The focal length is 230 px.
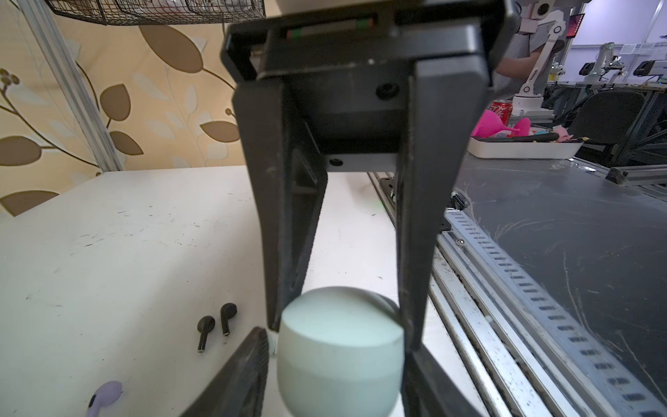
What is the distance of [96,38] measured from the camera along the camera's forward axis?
55.6 cm

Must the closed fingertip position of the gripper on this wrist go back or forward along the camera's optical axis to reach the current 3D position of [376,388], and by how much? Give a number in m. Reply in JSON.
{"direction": "back", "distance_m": 0.037}

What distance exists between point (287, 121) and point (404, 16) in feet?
0.16

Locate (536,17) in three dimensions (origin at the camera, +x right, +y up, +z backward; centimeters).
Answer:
(55.7, 48.7, -63.4)

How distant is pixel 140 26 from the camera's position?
551 millimetres

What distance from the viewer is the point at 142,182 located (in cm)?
56.6

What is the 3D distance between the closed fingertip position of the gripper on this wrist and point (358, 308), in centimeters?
2.8

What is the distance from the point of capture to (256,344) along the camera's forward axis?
0.283 ft

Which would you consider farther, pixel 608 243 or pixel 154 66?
pixel 154 66

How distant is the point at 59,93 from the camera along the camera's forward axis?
1.843 ft

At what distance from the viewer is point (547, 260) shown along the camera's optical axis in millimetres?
308

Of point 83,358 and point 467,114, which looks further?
point 83,358

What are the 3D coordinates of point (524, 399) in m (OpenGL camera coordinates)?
(0.151, -0.141, -0.183)

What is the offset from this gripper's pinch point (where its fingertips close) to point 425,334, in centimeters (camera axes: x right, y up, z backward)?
(9.3, -6.7, -13.8)

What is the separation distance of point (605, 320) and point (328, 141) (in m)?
0.33

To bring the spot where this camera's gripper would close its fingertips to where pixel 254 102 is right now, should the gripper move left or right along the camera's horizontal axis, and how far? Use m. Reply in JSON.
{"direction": "left", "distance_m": 0.025}

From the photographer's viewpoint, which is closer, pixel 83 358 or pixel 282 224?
pixel 282 224

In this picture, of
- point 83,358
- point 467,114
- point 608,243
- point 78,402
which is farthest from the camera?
point 608,243

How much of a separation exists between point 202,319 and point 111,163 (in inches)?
27.40

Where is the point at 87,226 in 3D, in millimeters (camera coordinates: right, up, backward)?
(-436, -30, -411)

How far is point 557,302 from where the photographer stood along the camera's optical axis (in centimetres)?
25.5

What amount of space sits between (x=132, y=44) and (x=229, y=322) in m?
0.70

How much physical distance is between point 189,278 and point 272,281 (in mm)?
282

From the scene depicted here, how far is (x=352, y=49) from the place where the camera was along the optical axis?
71 mm

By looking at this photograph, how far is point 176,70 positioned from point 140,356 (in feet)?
2.09

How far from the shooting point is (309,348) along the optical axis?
0.193 ft

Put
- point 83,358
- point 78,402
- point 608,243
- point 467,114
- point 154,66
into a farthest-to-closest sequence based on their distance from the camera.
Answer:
1. point 154,66
2. point 608,243
3. point 83,358
4. point 78,402
5. point 467,114
